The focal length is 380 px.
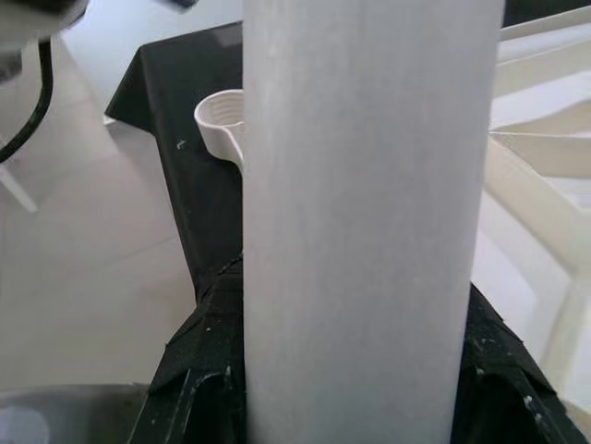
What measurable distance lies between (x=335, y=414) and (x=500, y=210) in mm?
227

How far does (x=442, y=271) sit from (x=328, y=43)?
37 mm

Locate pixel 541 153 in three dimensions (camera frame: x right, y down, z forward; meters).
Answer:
(0.179, -0.048, 0.271)

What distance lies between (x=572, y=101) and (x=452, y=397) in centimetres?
34.7

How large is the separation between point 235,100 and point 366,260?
0.323m

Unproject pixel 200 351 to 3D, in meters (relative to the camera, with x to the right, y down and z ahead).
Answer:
(-0.016, 0.022, 0.061)

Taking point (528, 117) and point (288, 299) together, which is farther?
point (528, 117)

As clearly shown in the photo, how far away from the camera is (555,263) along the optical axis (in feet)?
0.695

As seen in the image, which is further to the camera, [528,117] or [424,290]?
[528,117]

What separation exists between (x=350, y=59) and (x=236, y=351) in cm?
4.8

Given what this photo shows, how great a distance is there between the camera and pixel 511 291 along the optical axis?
20.6cm

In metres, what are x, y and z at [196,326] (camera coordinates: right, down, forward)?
(-0.018, 0.019, 0.067)

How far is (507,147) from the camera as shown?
27.0cm

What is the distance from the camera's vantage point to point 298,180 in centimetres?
5.4

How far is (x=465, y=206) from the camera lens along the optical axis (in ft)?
0.183

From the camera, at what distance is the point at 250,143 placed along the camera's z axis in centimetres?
6.0

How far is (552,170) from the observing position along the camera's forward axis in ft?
0.863

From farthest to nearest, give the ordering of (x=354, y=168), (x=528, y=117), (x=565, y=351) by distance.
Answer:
(x=528, y=117), (x=565, y=351), (x=354, y=168)

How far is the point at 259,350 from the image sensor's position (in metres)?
0.058

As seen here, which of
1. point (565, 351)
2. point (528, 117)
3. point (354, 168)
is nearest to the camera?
point (354, 168)

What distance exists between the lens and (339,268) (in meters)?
0.053

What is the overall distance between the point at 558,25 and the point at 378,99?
41.2 cm

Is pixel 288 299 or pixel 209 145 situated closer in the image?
pixel 288 299
